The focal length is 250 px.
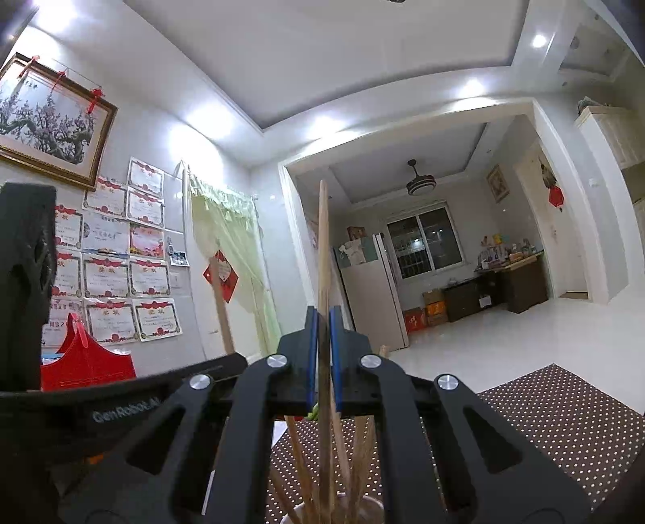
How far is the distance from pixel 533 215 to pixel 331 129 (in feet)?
9.288

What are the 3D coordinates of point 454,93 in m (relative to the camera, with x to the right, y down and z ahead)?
(1.277, -1.528, 1.780)

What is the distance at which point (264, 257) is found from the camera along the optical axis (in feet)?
7.601

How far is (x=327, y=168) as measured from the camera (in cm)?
302.7

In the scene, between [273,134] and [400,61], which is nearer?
[400,61]

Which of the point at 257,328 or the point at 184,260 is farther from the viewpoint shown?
the point at 257,328

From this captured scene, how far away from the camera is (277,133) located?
2.082 metres

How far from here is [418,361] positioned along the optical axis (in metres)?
2.439

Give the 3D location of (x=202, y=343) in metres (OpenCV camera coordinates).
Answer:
(-0.682, 0.523, 1.277)

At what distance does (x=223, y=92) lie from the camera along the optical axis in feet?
4.800

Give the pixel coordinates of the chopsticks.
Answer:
(355,463)

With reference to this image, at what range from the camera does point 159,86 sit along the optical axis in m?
1.173

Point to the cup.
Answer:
[374, 510]

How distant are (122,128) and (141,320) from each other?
3.575 ft

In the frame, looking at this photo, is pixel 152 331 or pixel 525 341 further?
pixel 525 341

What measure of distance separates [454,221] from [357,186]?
1864mm

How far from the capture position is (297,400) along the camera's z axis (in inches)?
2.79

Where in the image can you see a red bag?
(86, 362)

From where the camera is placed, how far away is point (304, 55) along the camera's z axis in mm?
1382

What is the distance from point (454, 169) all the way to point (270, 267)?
11.048ft
